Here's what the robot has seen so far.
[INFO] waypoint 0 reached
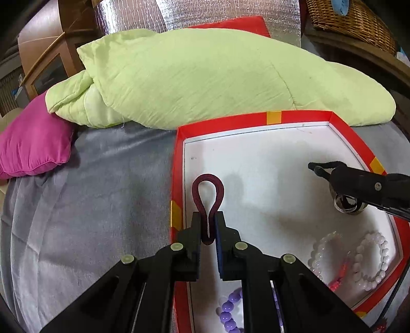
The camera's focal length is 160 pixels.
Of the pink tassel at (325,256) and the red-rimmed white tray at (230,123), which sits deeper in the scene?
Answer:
red-rimmed white tray
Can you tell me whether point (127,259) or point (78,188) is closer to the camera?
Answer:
point (127,259)
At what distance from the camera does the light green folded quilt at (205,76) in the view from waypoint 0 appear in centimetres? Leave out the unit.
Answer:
17.5
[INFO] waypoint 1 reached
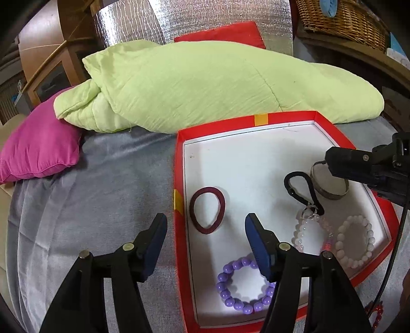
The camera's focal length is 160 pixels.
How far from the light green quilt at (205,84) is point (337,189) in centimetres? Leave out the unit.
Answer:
23.9
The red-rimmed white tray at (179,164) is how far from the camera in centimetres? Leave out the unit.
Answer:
20.6
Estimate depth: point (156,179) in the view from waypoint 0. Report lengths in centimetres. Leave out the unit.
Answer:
19.9
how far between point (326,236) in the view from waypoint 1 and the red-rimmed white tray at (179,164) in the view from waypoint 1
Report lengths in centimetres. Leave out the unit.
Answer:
20.0
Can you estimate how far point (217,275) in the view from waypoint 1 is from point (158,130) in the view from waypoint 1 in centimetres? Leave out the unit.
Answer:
23.7
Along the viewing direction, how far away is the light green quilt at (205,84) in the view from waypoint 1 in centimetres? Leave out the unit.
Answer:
21.1
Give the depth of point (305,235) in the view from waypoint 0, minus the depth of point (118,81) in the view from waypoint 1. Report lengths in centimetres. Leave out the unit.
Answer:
-8.3
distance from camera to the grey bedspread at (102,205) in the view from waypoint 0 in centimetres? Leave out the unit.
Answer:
18.8
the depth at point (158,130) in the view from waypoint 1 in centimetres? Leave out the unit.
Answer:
25.8
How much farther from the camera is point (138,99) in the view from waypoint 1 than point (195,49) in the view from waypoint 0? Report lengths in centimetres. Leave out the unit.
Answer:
4.8
